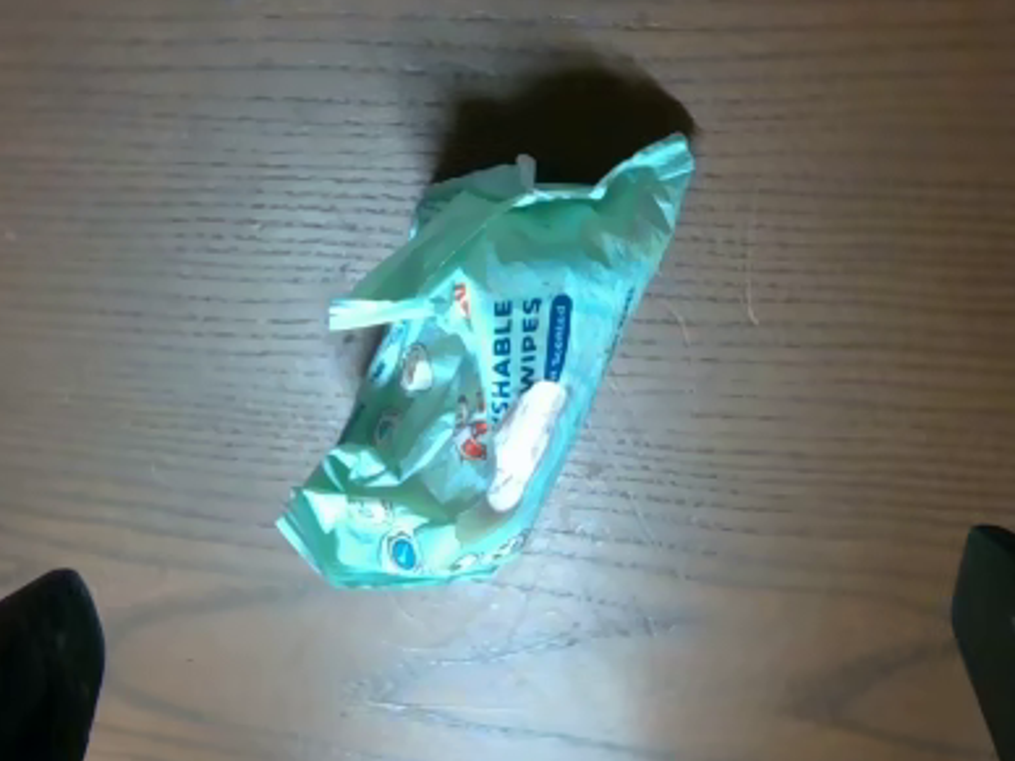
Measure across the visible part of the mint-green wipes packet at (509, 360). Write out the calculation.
Physical span ≈ 5.3 cm
Endpoints: (357, 288), (593, 400)
Span in the image = √((593 − 357)² + (400 − 288)²) = 261 px
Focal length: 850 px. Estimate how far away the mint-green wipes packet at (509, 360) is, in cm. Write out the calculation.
Distance from the camera = focal length × physical span / span in the image = 850 × 5.3 / 261 = 17.3 cm
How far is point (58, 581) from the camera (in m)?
0.090
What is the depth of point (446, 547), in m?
0.188
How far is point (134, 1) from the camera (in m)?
0.180
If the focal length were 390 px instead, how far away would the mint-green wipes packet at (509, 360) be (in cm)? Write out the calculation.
Distance from the camera = focal length × physical span / span in the image = 390 × 5.3 / 261 = 7.9 cm
